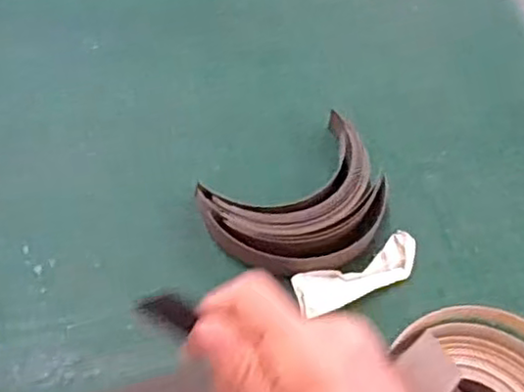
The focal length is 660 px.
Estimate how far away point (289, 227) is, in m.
0.55
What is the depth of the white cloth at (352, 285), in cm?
52.6
